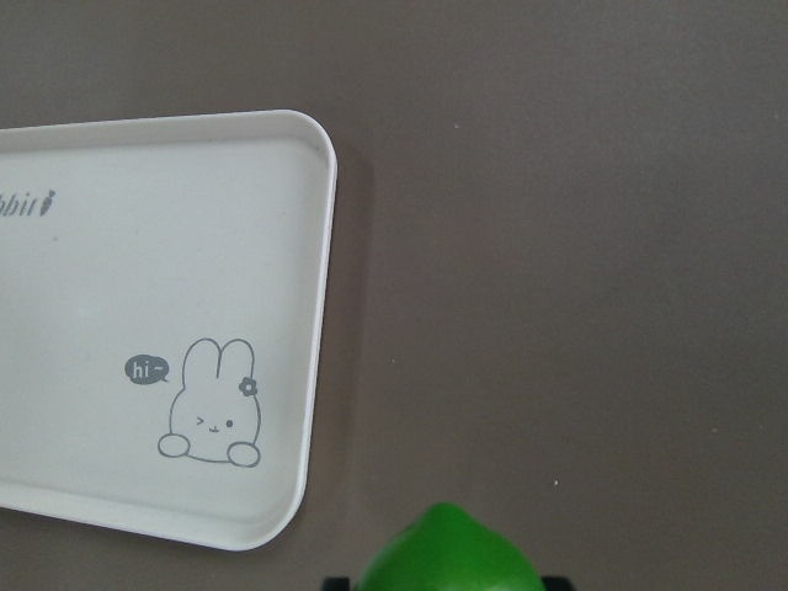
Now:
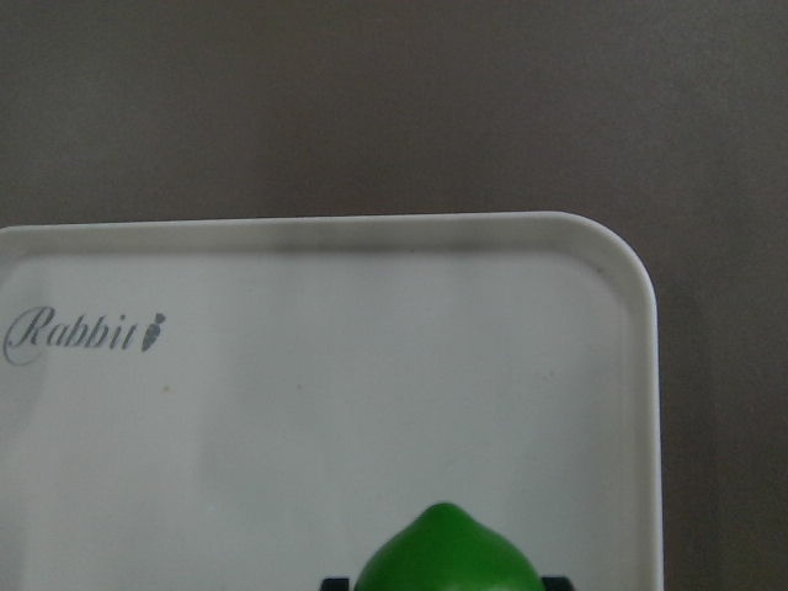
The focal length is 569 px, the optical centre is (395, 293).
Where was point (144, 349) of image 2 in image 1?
[41, 214]
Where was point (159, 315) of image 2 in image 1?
[51, 191]
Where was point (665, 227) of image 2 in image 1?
[359, 120]
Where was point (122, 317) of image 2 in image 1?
[27, 194]
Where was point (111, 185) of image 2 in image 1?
[20, 103]
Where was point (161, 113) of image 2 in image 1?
[55, 50]
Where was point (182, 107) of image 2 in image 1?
[69, 45]
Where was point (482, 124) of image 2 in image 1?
[260, 54]
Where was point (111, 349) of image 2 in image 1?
[20, 216]
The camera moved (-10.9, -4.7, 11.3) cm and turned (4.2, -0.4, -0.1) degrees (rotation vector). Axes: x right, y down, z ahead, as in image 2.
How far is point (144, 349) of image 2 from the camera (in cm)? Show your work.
Same point in image 1: (41, 214)
Lens distortion: small
Corrected for the turn = (41, 214) rotated by (-4.2, 0.4, 0.1) degrees = (49, 256)
Disparity in x = 49 - 144 = -95 px
Pixels from centre = 49 - 395 = -346 px
Depth = (focal length · move right - pixels from centre · move ahead) / disparity = (569 · (-10.9) - (-346) · 11.3) / (-95) = (-6202.1 - (-3909.8)) / (-95) = -2292.3 / (-95) = 24.1 cm
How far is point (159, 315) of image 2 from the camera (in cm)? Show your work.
Same point in image 1: (51, 191)
Lens distortion: small
Corrected for the turn = (51, 191) rotated by (-4.2, 0.4, 0.1) degrees = (60, 233)
Disparity in x = 60 - 159 = -99 px
Pixels from centre = 60 - 395 = -335 px
Depth = (focal length · move right - pixels from centre · move ahead) / disparity = (569 · (-10.9) - (-335) · 11.3) / (-99) = (-6202.1 - (-3785.5)) / (-99) = -2416.6 / (-99) = 24.4 cm
